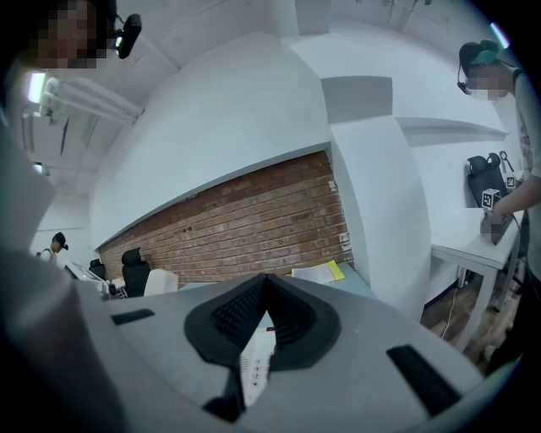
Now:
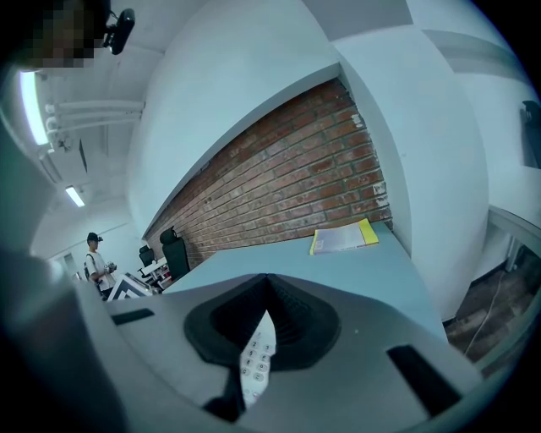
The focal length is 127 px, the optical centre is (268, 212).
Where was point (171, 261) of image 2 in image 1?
[129, 285]
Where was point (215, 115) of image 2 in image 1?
[218, 155]
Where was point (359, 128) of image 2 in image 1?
[333, 191]
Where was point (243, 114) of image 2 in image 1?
[246, 164]
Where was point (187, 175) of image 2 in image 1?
[172, 200]
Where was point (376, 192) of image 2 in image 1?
[341, 240]
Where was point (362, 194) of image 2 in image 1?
[330, 241]
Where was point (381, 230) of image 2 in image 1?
[346, 269]
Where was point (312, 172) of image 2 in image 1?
[293, 220]
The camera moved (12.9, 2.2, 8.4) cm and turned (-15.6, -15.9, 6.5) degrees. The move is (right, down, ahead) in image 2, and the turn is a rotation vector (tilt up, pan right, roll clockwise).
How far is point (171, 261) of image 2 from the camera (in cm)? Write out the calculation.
Match in image 1: (129, 285)
Lens distortion: too large to triangulate
Depth by eye ≈ 127.6 cm
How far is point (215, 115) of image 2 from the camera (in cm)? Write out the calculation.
Match in image 1: (218, 155)
Lens distortion: too large to triangulate
Depth by eye ≈ 54.7 cm
